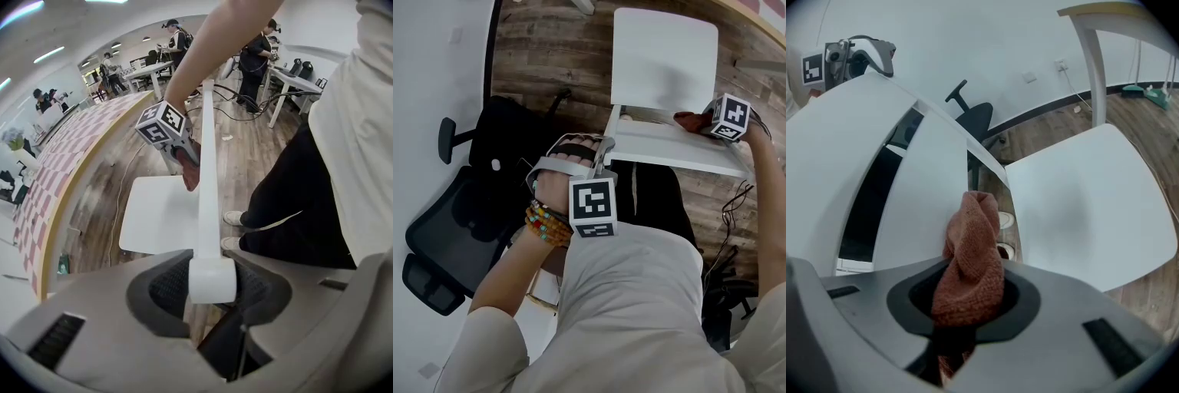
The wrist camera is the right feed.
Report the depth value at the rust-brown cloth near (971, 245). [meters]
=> Approx. 0.091m
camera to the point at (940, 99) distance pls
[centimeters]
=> Approx. 76.2cm
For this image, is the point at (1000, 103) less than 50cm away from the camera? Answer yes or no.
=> No
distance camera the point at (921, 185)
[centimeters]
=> Approx. 12.4cm
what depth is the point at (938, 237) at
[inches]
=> Approx. 4.9in
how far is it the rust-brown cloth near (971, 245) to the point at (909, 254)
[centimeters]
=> Approx. 6.2cm
